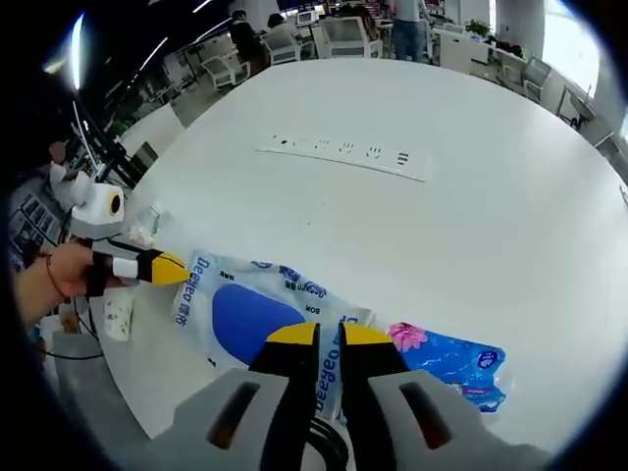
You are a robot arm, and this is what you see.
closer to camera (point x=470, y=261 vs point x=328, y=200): point x=470, y=261
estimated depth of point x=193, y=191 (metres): 0.33
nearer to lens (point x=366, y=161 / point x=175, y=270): point x=175, y=270
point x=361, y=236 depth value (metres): 0.22
